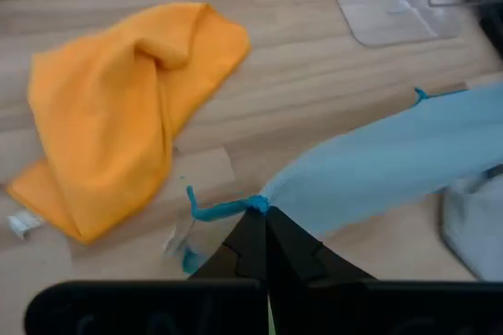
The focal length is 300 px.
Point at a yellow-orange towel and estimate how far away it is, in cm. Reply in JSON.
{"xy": [120, 87], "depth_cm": 30.4}
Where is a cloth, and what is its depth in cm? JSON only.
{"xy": [487, 232], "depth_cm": 37.8}
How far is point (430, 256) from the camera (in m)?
0.37
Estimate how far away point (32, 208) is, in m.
0.27
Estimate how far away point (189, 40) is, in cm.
37.0
